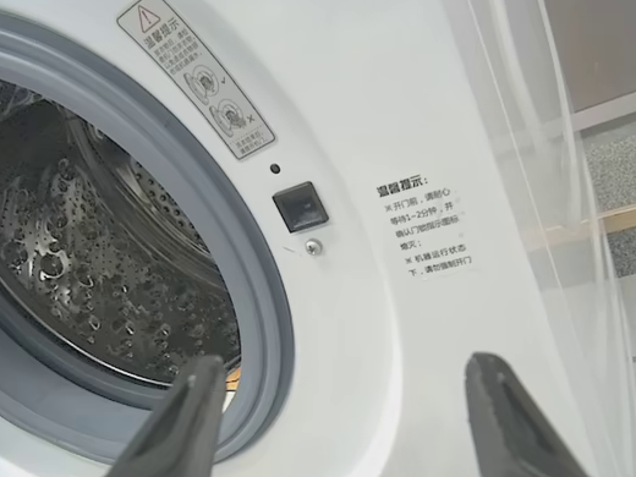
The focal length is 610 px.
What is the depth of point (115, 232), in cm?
72.2
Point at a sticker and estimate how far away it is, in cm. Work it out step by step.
Position in the image: (151, 22)
Endpoints: (135, 4), (262, 148)
Size in the image = √((262 - 135)² + (148 - 4)²) = 192 px
True size ≈ 8.2 cm
Depth = focal length × true size / size in the image = 610 × 8.2 / 192 = 26.1 cm
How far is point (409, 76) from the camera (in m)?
0.231
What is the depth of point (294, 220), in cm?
30.3
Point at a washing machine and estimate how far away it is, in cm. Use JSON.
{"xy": [259, 148], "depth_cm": 28.7}
